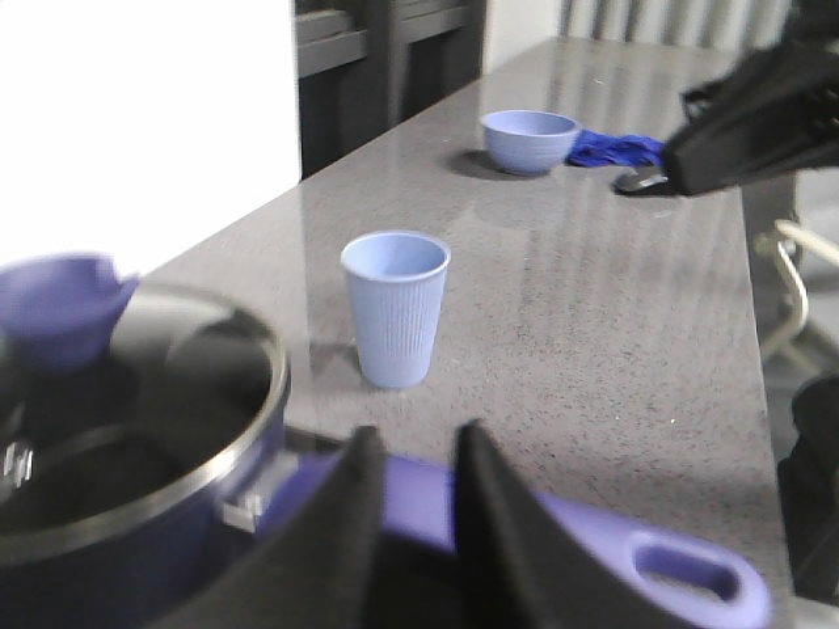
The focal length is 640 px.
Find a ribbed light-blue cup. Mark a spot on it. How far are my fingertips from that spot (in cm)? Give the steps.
Where the fingertips would meet: at (418, 472), depth ≈ 11.6 cm
Ribbed light-blue cup: at (392, 307), depth ≈ 47.9 cm
Forward = object depth - fingertip depth = 47.9 - 11.6 = 36.3 cm
Right of the fingertips ≈ -2.0 cm
Down from the fingertips ≈ -1.9 cm
Distance = sqrt(forward^2 + right^2 + down^2) = sqrt(36.3^2 + (-2.0)^2 + (-1.9)^2) = 36.4 cm
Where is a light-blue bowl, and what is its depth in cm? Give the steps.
Location: (528, 139)
Edge pixels: (484, 143), (574, 143)
Span in pixels = 574 - 484 = 90 px
Physical span ≈ 13.5 cm
Distance from the camera = focal length * physical span / span in pixels = 640 * 13.5 / 90 = 96.0 cm
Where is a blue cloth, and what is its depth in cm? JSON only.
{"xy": [616, 147], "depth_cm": 107.6}
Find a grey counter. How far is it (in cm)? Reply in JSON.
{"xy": [590, 302], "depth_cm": 65.5}
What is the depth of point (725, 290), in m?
0.693
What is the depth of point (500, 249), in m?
0.750
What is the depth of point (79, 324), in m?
0.270
